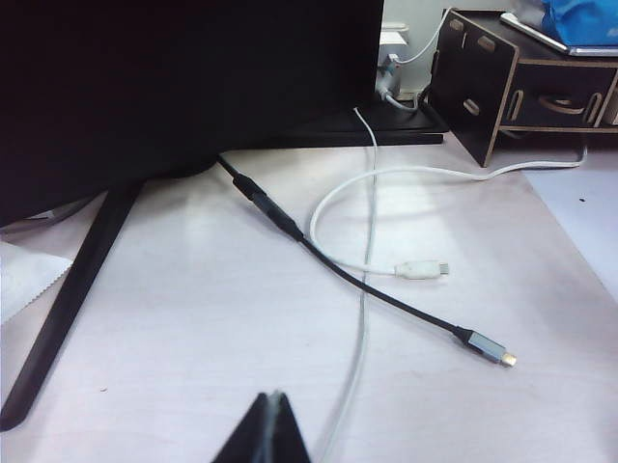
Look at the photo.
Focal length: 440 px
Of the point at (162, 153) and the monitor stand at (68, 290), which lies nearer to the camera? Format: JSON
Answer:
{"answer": "monitor stand at (68, 290)"}
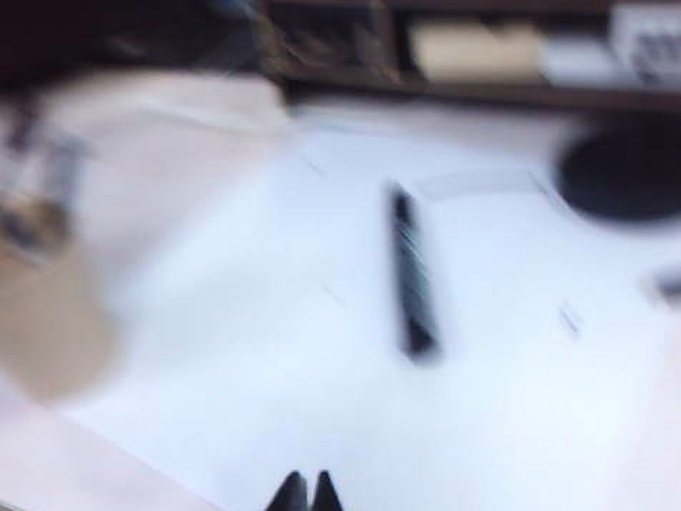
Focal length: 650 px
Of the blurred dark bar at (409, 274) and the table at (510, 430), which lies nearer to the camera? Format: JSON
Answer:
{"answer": "table"}
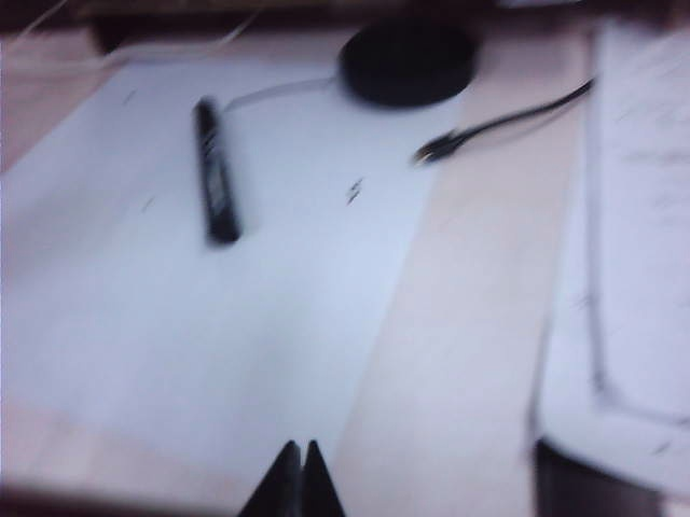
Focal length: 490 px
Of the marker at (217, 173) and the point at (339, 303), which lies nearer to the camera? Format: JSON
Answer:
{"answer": "point at (339, 303)"}
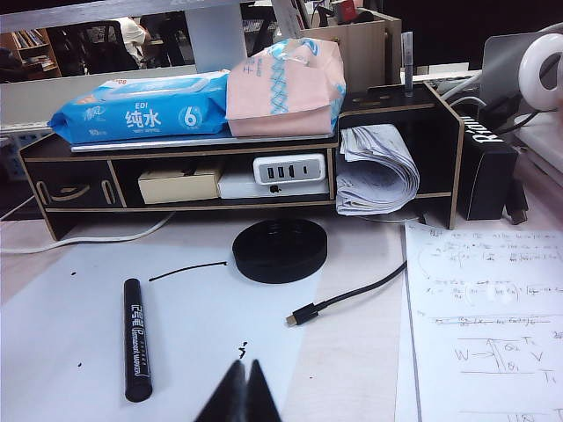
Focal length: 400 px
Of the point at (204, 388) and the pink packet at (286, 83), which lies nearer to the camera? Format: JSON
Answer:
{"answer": "point at (204, 388)"}
